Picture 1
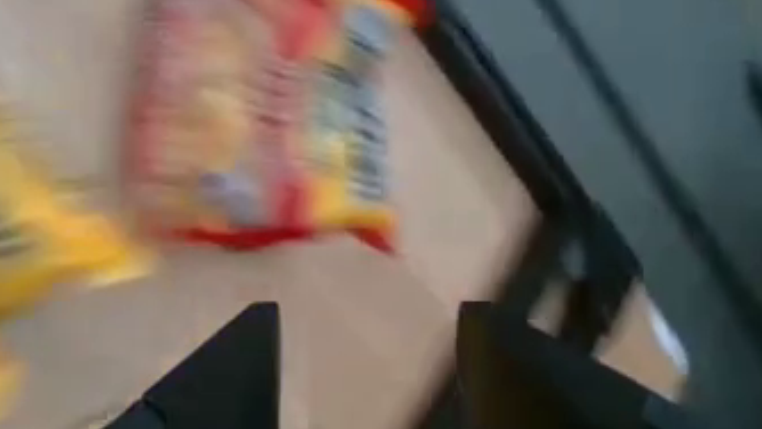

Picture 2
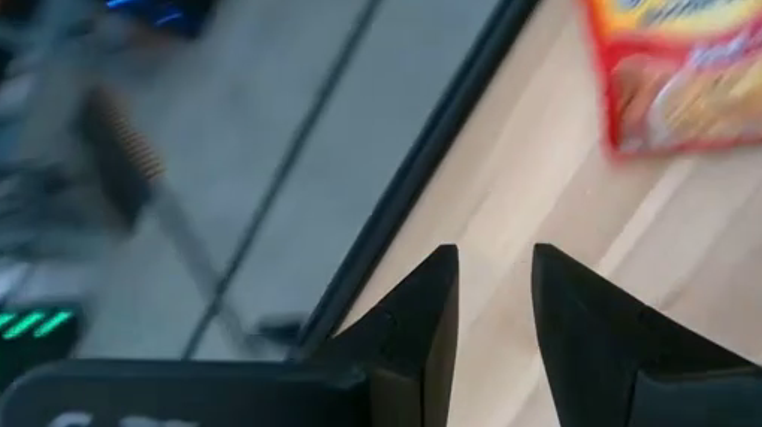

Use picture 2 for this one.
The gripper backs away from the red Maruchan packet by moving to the left.
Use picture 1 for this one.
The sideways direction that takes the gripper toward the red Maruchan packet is left.
